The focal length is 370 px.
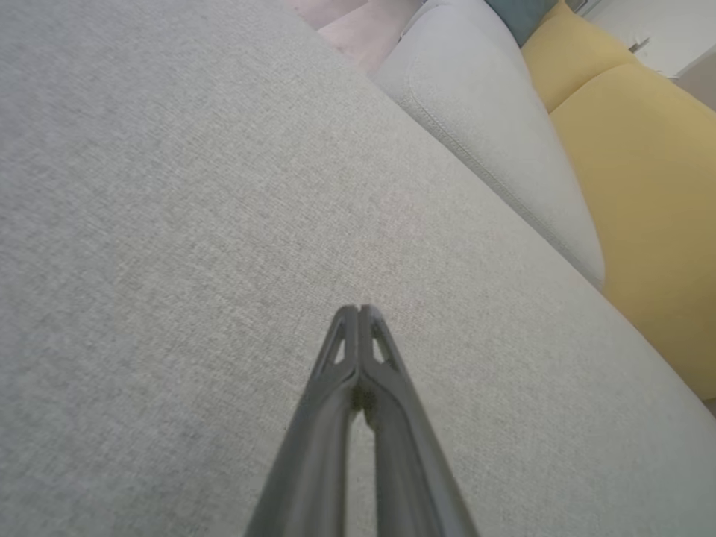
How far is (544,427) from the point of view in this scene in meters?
0.215

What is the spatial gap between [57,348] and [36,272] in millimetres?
26

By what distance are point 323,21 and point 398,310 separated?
158.9 centimetres

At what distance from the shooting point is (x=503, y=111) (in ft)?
2.322

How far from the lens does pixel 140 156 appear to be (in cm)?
15.5

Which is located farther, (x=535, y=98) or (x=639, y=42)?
(x=639, y=42)

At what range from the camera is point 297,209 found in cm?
19.0

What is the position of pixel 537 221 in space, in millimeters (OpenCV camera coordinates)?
(299, -79, 610)

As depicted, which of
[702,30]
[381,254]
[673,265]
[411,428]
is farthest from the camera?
[702,30]

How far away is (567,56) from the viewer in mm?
1622

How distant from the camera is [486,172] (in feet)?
1.890

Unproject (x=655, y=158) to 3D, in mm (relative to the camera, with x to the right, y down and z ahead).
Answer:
(704, -261, 850)

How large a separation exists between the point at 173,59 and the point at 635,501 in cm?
40.3

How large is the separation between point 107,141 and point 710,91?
187.1 cm

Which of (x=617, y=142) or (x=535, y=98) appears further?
(x=535, y=98)

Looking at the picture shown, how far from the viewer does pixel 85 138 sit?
145mm

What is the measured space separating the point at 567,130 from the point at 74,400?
58.78 inches

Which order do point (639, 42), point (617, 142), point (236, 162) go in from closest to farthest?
point (236, 162)
point (617, 142)
point (639, 42)

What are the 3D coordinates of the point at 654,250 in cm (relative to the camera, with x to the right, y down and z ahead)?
(58.0, -3.5, 70.0)

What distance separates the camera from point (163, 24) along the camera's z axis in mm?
217

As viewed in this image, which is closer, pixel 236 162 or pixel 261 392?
pixel 261 392

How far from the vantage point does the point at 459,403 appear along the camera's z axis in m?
0.186

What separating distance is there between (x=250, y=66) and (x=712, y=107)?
1681 millimetres
